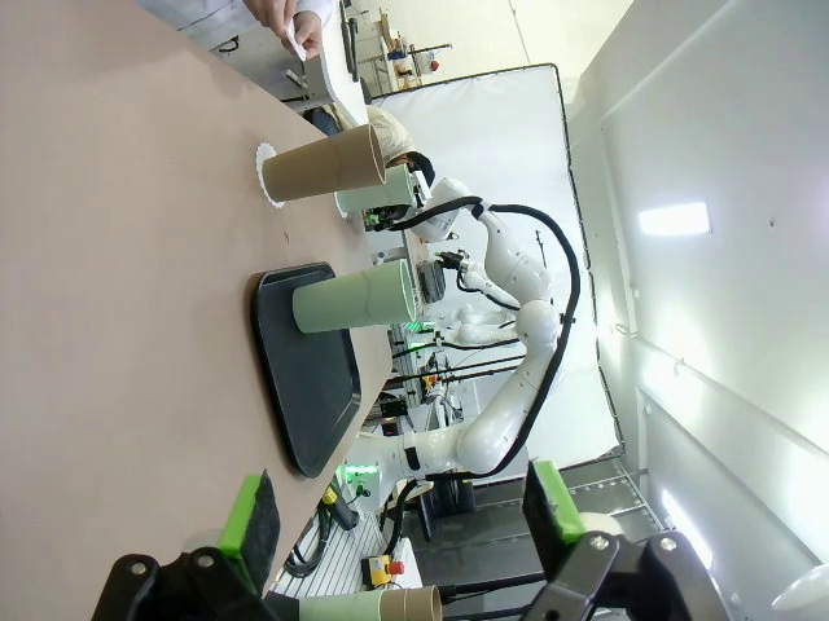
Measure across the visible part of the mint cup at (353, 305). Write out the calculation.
True span ≈ 7.0 cm
Endpoints: (349, 274), (357, 326)
Apparent span = √((357 - 349)² + (326 - 274)²) = 53 px
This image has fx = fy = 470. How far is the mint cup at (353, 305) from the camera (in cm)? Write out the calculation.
Depth = focal length × true span / apparent span = 470 × 7.0 / 53 = 62.1 cm
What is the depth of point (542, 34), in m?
4.728
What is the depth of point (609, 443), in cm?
376.4
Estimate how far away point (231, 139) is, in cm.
51.8
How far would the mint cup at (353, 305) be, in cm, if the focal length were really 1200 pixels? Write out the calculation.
Depth = focal length × true span / apparent span = 1200 × 7.0 / 53 = 158.5 cm
